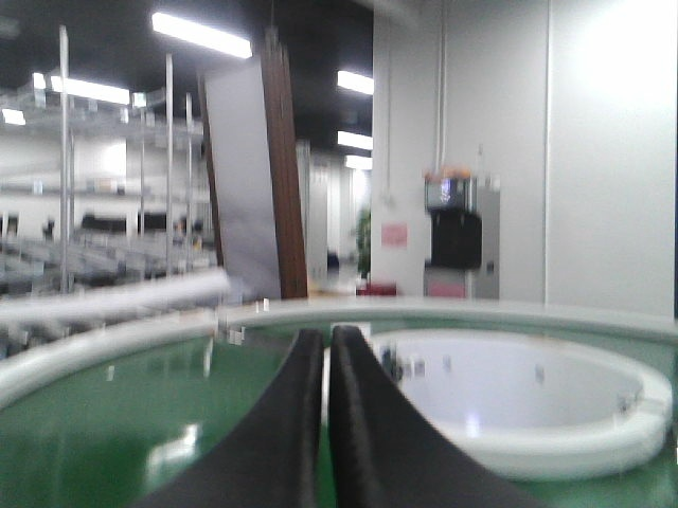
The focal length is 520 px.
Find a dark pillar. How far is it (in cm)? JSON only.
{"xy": [281, 170], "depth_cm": 204.1}
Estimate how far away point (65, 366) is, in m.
0.98
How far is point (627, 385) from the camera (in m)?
0.93
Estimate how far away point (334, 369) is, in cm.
9.9
